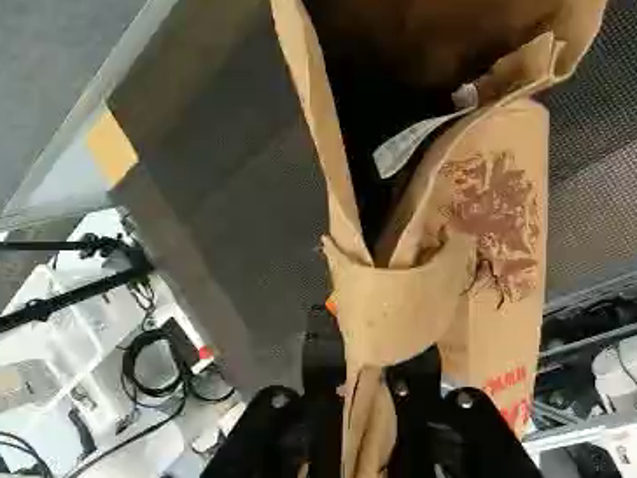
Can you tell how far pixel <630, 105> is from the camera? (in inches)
15.4 in
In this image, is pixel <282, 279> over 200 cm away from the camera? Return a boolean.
false
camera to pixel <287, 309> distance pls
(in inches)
27.4 in
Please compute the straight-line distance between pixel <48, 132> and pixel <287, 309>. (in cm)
55.0 cm
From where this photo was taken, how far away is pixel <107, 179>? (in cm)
82.0 cm
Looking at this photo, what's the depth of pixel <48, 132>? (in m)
0.811 m
